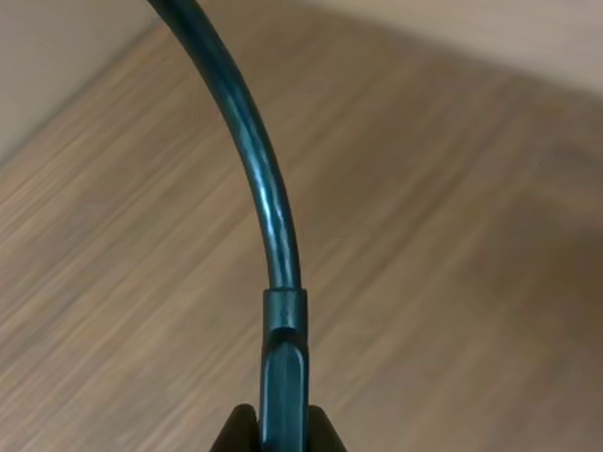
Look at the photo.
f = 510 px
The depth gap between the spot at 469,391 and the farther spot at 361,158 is 2.8 inches.
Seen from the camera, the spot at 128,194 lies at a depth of 11.7 inches.
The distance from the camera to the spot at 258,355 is 9.0 inches.
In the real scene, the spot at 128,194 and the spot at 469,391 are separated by 8.3 inches, point to point.
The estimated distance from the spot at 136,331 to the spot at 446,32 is 9.3 inches.
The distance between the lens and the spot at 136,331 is 9.8 inches.
